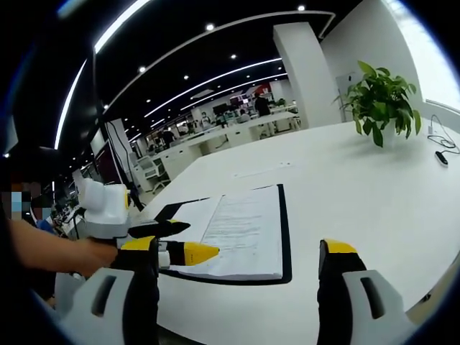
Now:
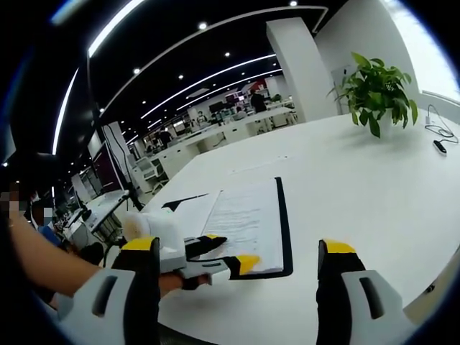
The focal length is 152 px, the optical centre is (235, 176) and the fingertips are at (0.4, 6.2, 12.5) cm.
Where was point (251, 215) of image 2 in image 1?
[253, 221]
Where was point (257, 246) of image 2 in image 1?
[257, 252]
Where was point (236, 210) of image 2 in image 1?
[237, 216]
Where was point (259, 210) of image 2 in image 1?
[260, 217]
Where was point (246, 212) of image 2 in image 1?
[248, 218]
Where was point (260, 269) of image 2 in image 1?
[260, 276]
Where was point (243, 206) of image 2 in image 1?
[244, 212]
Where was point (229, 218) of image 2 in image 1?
[230, 223]
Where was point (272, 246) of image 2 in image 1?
[272, 253]
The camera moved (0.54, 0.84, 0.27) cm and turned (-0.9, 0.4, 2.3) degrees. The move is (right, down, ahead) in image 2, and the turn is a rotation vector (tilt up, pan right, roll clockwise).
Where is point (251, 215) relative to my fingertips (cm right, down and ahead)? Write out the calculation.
Same point in image 1: (253, 221)
Lens distortion: small
Without the rotation = (253, 221) rotated by (0.9, -0.4, -2.3) degrees = (254, 218)
Shift in x = 254 - 251 = 3 px, too small to triangulate
Depth by eye: about 34.2 cm
Right of the camera: about 3.7 cm
Down from the camera: about 8.9 cm
Offset = (right, down, depth) - fingertips = (3.7, 8.9, 34.2) - (0.4, 6.2, 12.5) = (3.3, 2.7, 21.7) cm
Would the fingertips close on that exact spot? no
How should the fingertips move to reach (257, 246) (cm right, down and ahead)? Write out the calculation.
Same point in image 1: (257, 252)
Lens distortion: small
Without the rotation = (257, 252) rotated by (0.9, -0.4, -2.3) degrees = (259, 248)
Shift in x = 259 - 257 = 2 px, too small to triangulate
Depth by eye: about 25.4 cm
Right of the camera: about 4.0 cm
Down from the camera: about 12.6 cm
Offset = (right, down, depth) - fingertips = (4.0, 12.6, 25.4) - (0.4, 6.2, 12.5) = (3.6, 6.4, 12.9) cm
Would the fingertips close on that exact spot? no
